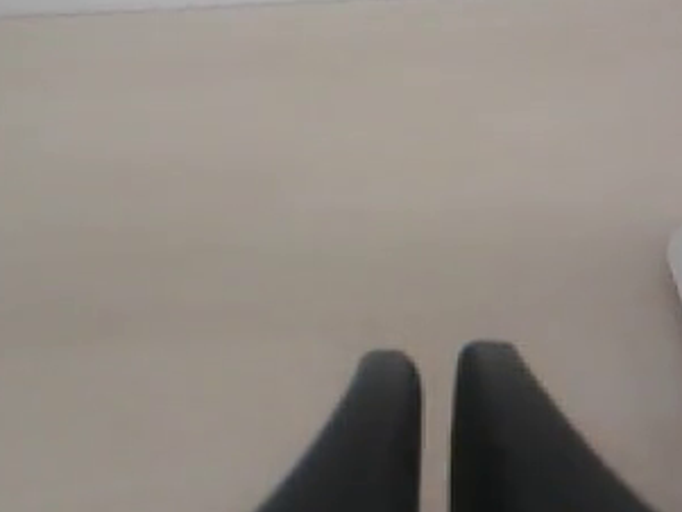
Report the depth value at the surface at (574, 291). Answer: Roughly 42.2 centimetres.
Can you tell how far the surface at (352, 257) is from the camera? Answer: Roughly 45.3 centimetres.
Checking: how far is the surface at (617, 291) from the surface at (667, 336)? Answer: Roughly 3.1 centimetres.
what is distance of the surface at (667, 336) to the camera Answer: Roughly 39.6 centimetres.
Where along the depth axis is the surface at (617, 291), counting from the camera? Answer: Roughly 42.0 centimetres.
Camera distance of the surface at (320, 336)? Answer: Roughly 41.5 centimetres.
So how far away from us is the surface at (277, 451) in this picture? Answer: Roughly 37.1 centimetres.
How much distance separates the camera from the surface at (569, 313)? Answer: Roughly 41.2 centimetres.
